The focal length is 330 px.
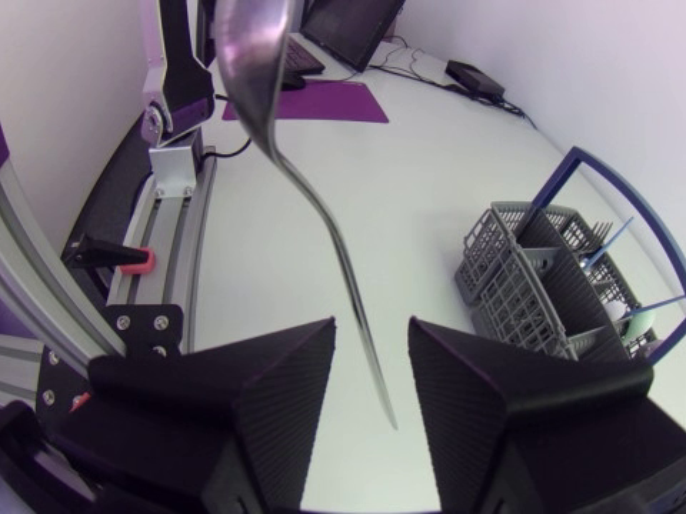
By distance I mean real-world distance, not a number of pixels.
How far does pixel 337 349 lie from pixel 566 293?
24.2cm

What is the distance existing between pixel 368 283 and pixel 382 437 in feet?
0.564

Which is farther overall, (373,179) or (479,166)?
(479,166)

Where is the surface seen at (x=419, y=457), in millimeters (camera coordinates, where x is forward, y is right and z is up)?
(246, 63, -181)

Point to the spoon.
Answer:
(275, 86)

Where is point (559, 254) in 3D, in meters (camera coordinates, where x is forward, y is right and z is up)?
(0.287, 0.226, 0.000)

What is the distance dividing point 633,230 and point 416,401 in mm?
713

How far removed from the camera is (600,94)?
577 millimetres

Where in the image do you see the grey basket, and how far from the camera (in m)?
(560, 286), 0.284 m

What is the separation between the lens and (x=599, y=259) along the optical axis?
29.0 centimetres

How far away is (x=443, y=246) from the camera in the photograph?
0.423 m

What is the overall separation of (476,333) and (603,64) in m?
0.823

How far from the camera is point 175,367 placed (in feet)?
0.177

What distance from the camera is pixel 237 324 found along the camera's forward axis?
1.022 feet

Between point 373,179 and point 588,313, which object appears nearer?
point 588,313

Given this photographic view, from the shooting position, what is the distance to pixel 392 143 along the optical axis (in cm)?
58.8

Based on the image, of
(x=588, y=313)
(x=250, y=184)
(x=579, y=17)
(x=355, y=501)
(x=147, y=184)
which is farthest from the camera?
(x=579, y=17)

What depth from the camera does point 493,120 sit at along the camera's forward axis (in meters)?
0.789

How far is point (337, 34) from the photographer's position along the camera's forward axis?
0.904 m
